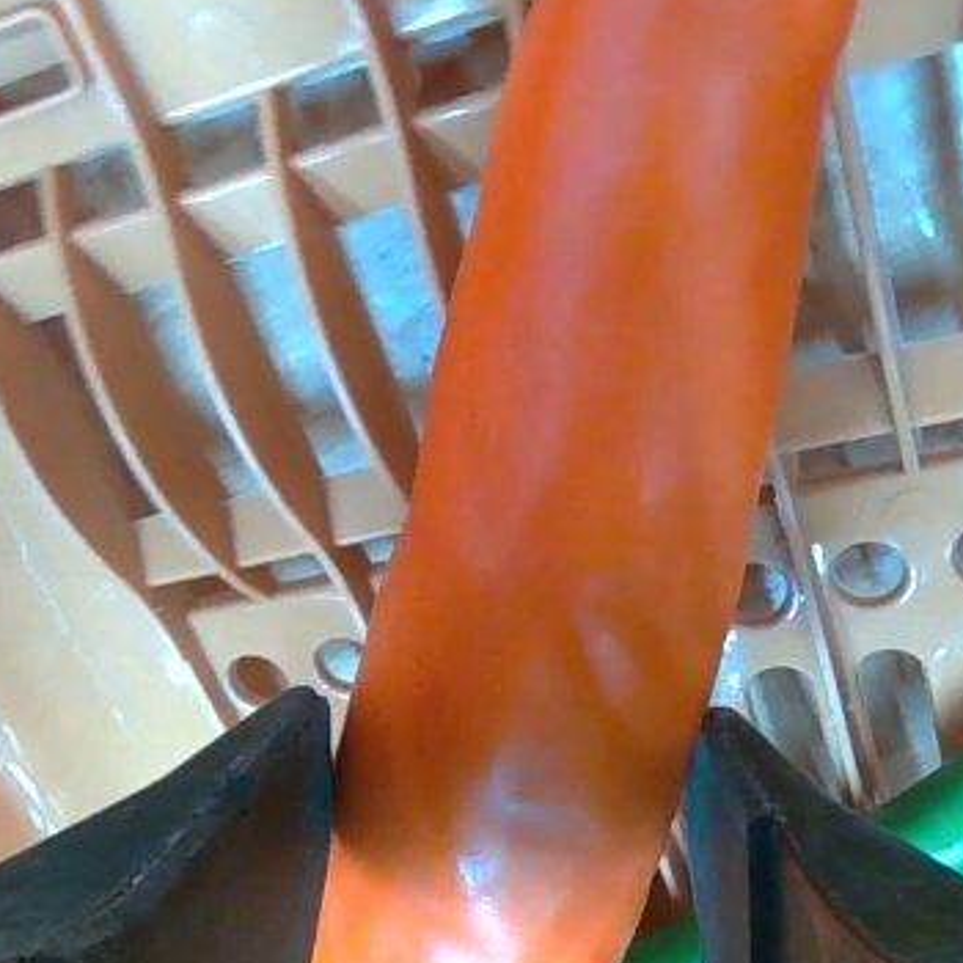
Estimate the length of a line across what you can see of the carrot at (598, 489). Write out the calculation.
True span ≈ 3.6 cm
Opposite edges: (424, 447), (748, 526)
Span in pixels = sqrt((748 - 424)^2 + (526 - 447)^2) = 333 px
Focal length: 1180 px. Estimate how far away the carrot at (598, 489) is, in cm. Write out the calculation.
Distance from the camera = focal length * true span / span in pixels = 1180 * 3.6 / 333 = 12.8 cm
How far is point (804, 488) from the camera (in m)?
0.153
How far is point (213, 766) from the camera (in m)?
0.115
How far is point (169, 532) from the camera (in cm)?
17.1
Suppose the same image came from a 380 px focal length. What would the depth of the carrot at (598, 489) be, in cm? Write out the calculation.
Distance from the camera = focal length * true span / span in pixels = 380 * 3.6 / 333 = 4.1 cm
